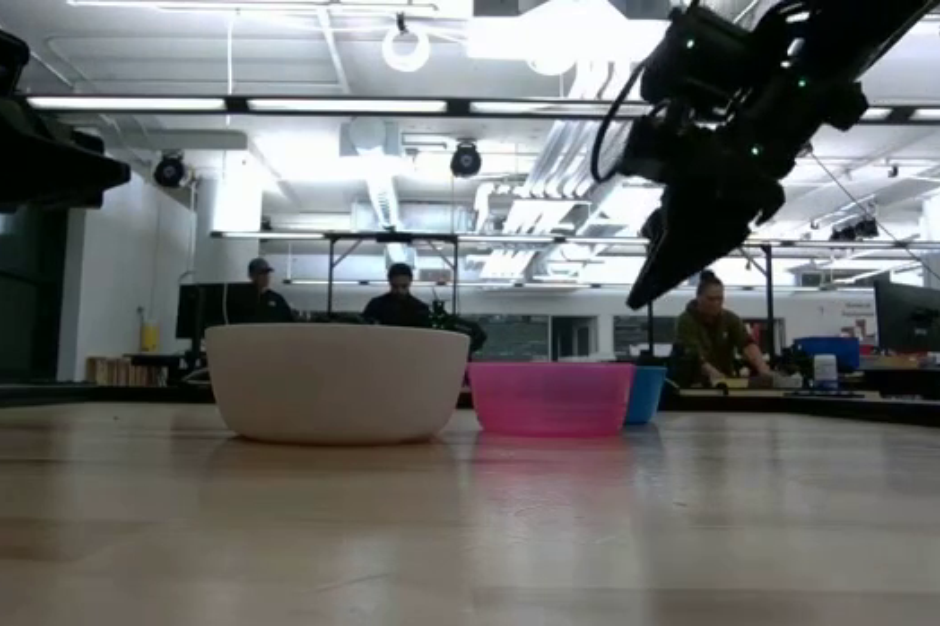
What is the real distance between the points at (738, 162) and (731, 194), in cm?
2.0
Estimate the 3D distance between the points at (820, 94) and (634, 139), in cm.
13.0
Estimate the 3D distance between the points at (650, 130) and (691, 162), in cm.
6.5
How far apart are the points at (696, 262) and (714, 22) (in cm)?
19.9
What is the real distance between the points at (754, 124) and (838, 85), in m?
0.07
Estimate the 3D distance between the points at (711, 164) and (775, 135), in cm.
9.9
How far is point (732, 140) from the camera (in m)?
0.43
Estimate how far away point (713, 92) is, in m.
0.45
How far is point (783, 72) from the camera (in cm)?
42.6
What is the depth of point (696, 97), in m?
0.45
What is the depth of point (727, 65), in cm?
43.5
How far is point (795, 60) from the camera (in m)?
0.45
